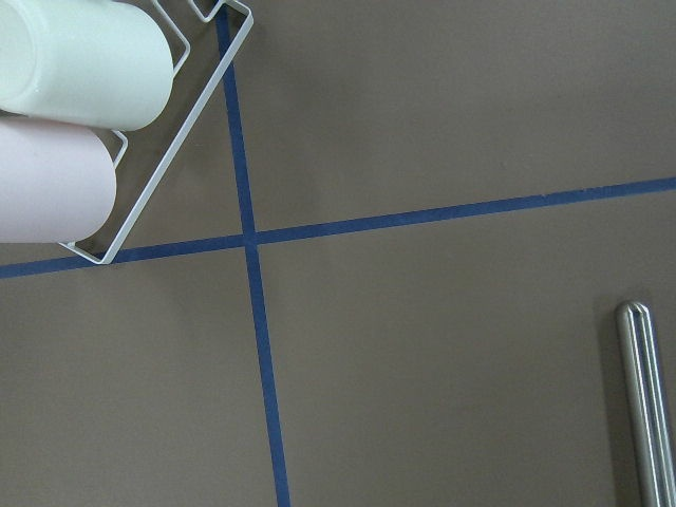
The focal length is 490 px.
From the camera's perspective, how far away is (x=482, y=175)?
39.1 centimetres

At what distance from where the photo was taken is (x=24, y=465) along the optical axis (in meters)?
0.377

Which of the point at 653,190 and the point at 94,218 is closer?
the point at 94,218

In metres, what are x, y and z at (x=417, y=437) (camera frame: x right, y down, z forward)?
(0.062, 0.142, 0.384)

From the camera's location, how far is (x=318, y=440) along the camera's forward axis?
382mm

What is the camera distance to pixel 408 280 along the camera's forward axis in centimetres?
38.8

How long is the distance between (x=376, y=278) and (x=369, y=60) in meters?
0.174

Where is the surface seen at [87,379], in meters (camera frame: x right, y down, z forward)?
(-0.195, 0.096, 0.380)

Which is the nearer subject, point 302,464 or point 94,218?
point 94,218

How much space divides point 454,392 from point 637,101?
0.276 m

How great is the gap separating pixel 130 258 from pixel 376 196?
0.651 feet

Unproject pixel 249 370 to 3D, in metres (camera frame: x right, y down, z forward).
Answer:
(-0.069, 0.089, 0.383)

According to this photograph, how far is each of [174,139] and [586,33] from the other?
0.340 meters

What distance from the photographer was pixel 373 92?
391mm

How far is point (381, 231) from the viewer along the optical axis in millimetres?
388

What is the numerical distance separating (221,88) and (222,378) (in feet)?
0.749

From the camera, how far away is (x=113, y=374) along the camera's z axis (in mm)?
380

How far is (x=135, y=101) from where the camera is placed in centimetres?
28.2

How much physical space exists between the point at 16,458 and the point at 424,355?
32.6 cm

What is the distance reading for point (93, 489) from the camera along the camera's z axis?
0.378 metres

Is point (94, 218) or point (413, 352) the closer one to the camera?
point (94, 218)
